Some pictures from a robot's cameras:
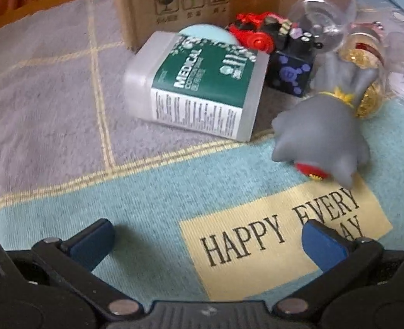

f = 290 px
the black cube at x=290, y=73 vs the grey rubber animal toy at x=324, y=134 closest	grey rubber animal toy
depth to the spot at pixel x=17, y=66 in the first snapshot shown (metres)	0.232
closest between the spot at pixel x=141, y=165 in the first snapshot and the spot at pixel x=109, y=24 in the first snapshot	spot at pixel x=141, y=165 in the first snapshot
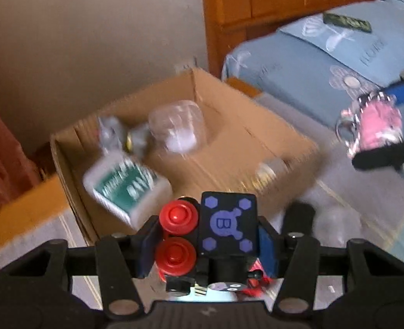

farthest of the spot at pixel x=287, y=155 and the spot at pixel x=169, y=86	spot at pixel x=169, y=86
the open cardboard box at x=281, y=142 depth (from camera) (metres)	0.345
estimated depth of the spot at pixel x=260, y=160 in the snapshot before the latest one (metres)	0.177
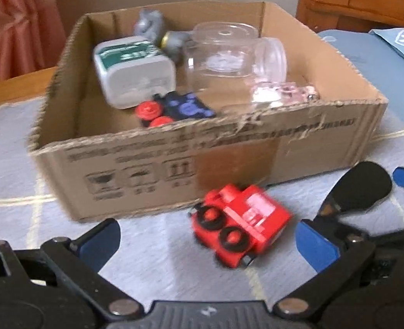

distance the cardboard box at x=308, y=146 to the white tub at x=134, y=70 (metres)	0.150
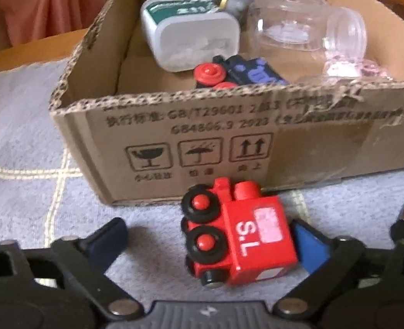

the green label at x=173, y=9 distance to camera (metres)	0.192
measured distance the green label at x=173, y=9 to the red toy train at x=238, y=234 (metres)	0.164
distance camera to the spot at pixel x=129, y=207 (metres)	0.167
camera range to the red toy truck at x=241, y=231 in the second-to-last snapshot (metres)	0.169
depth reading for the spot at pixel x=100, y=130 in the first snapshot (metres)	0.191
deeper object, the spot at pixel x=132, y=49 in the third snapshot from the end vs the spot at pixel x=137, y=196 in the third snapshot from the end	spot at pixel x=132, y=49 in the third snapshot from the end
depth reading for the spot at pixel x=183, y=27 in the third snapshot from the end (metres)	0.915
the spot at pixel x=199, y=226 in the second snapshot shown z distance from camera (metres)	0.132
